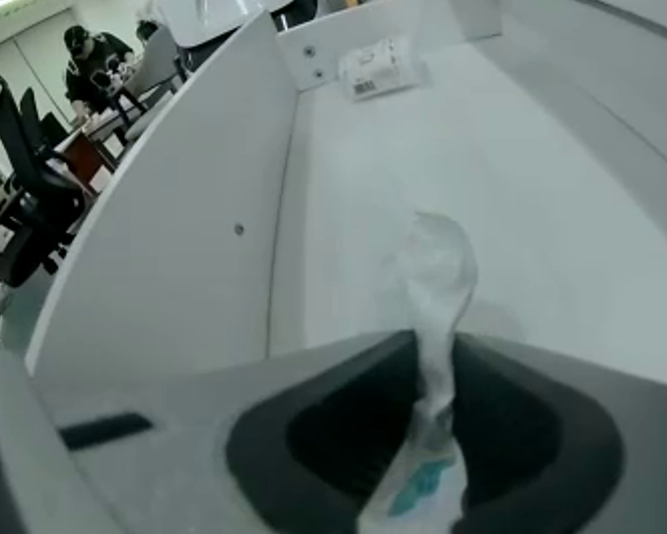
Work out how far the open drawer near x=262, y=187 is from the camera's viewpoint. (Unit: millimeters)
Around 239 millimeters
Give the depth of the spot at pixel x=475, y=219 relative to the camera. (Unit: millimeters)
Around 169 millimeters
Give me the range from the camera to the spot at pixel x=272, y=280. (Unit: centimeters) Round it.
Around 22 centimeters
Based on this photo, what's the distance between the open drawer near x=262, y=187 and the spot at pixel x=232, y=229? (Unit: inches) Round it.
Around 2 inches
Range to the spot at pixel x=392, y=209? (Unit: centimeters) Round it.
Around 20 centimeters
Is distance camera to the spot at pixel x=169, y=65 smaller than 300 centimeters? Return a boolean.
True
